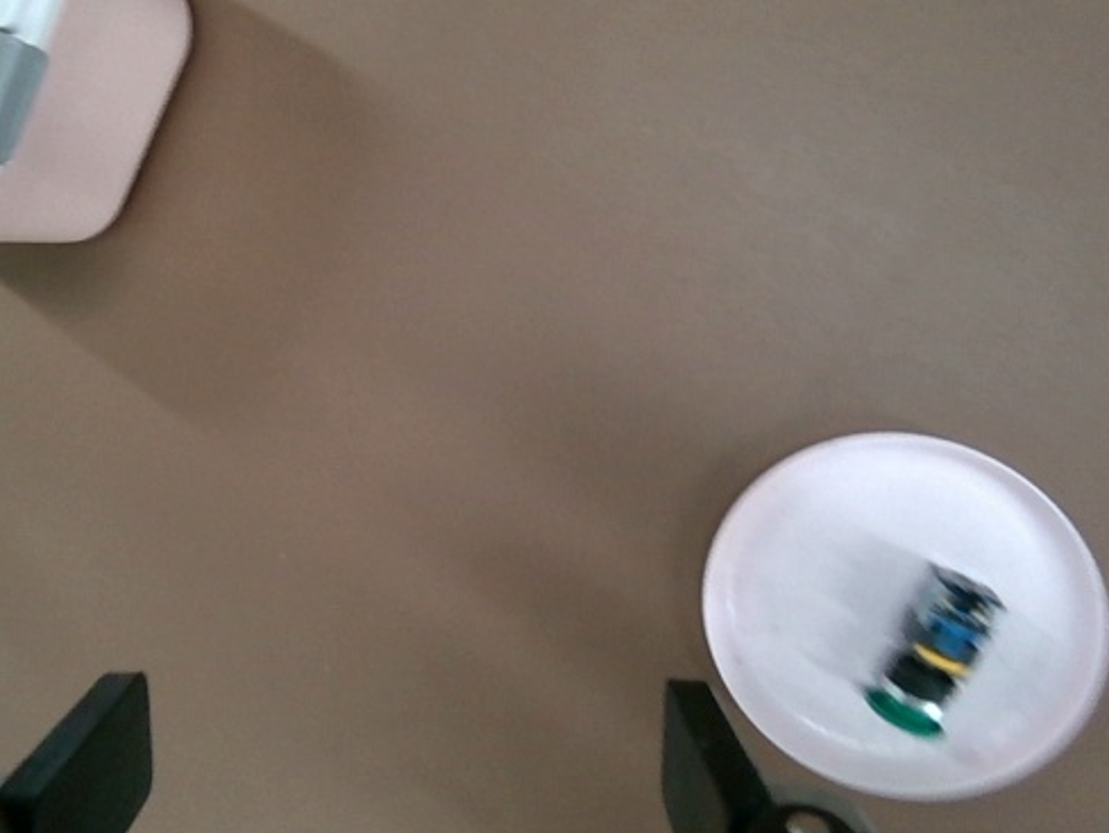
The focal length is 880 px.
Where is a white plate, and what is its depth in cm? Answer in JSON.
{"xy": [822, 552], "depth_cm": 46.1}
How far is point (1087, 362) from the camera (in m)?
0.420
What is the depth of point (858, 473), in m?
0.452
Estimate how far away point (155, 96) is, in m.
0.568
